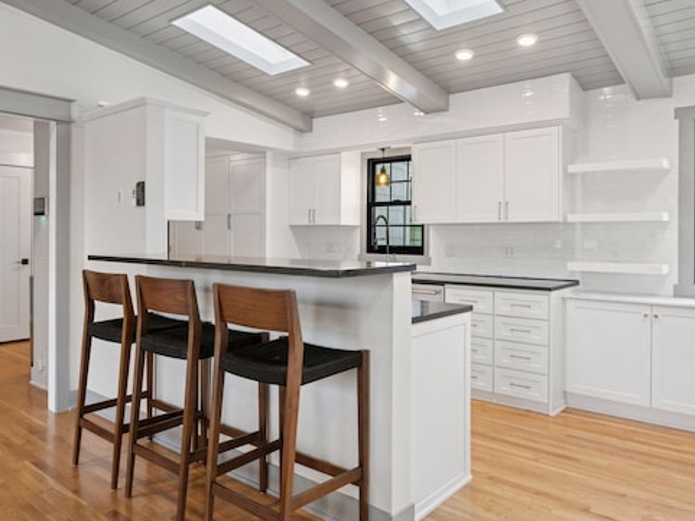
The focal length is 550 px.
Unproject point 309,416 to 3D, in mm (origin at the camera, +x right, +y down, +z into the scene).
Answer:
(-177, 730, 2604)

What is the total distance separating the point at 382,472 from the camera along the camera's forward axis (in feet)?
7.66

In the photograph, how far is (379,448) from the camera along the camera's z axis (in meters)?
2.35

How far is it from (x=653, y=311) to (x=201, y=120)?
11.5ft

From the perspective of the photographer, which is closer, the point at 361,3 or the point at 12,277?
the point at 361,3

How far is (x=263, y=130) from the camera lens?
566 cm

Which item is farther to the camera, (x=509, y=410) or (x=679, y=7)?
(x=509, y=410)

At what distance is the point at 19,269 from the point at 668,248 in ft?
22.5

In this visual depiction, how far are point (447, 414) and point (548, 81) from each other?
114 inches

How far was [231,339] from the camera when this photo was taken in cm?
261

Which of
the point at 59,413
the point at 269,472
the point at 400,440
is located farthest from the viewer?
the point at 59,413

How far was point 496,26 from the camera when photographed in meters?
3.73

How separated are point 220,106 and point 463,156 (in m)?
2.32

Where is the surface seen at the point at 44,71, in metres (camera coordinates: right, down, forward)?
(-2.19, -1.36, 3.94)

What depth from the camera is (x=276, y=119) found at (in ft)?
18.5

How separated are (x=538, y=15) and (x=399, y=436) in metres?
2.79

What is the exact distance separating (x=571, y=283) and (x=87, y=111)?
396cm

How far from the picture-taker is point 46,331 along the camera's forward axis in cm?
459

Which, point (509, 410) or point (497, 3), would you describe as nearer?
point (497, 3)

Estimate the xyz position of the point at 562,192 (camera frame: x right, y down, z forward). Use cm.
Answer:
(170, -54, 439)

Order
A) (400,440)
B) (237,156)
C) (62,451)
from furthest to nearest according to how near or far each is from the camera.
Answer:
(237,156) → (62,451) → (400,440)

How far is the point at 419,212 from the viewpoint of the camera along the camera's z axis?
5162 mm

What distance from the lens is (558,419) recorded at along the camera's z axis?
4.01 metres
